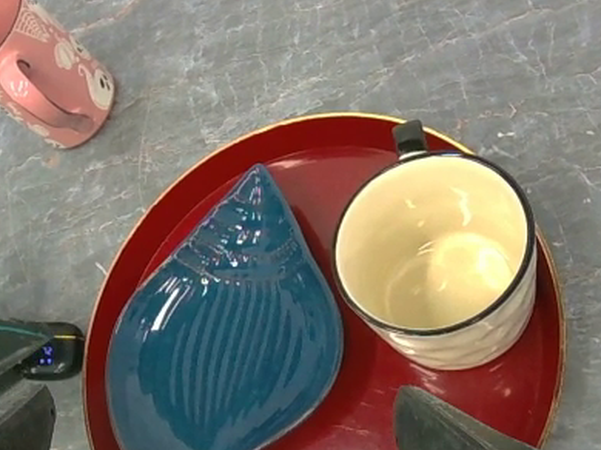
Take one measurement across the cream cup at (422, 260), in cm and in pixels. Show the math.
Physical size ~ 8.6 cm
Opposite edges: (335, 260), (535, 260)
Size in the image = 535 - 335 = 200 px
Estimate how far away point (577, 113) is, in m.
0.34
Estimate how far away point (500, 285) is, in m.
0.31
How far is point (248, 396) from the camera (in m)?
0.36
